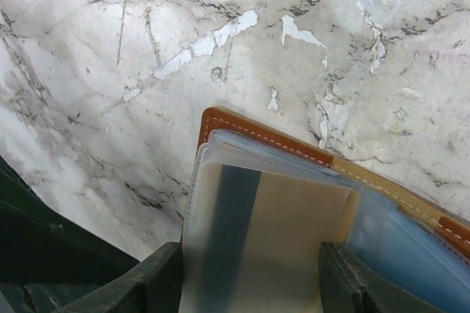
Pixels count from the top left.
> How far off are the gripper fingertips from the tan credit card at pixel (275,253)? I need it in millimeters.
8 mm
